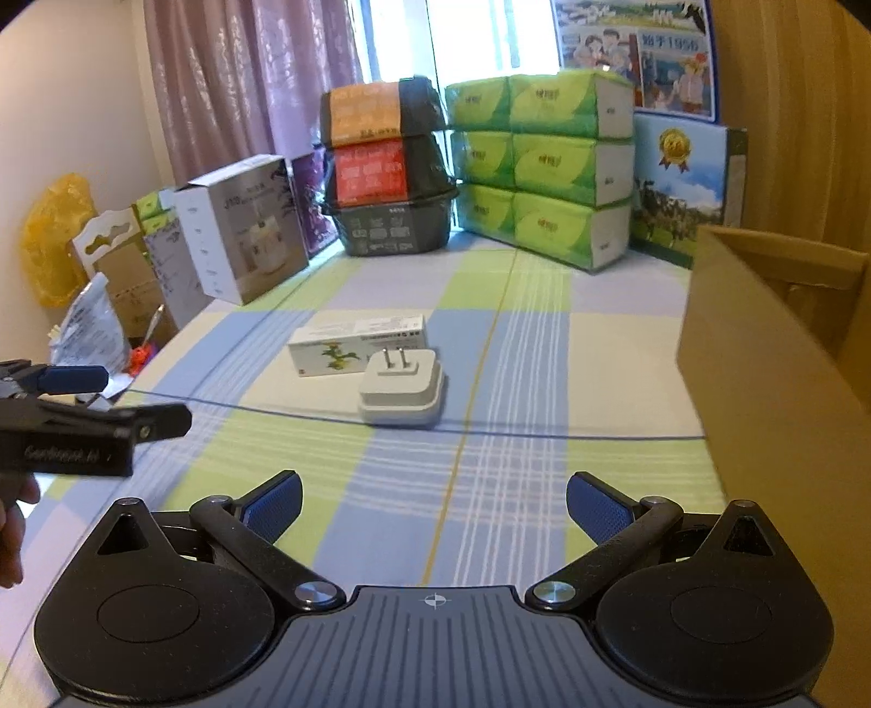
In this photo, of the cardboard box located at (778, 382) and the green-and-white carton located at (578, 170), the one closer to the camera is the cardboard box.
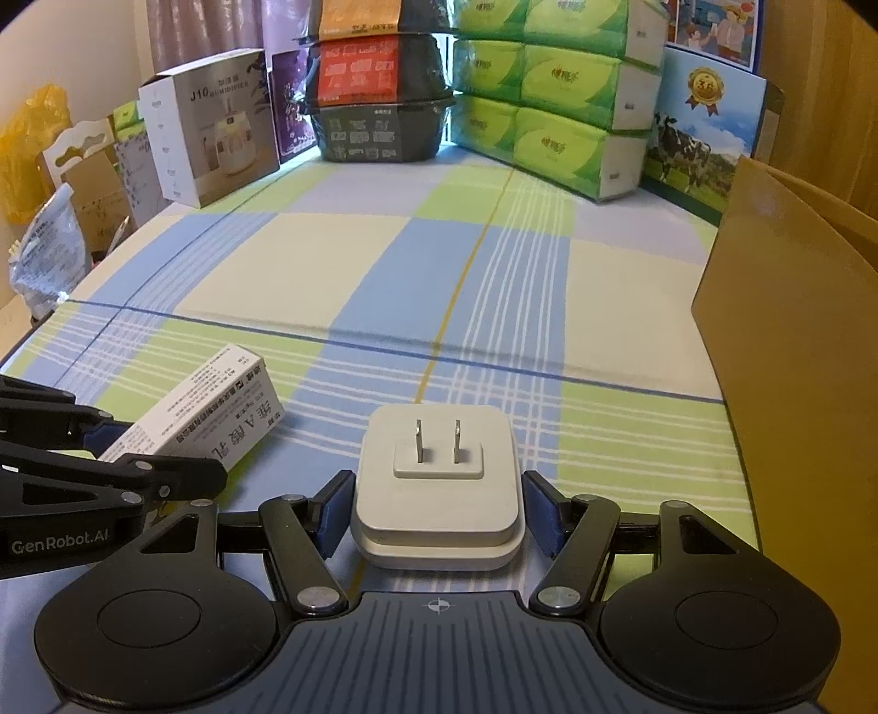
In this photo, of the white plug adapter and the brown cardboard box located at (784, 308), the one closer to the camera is the white plug adapter.
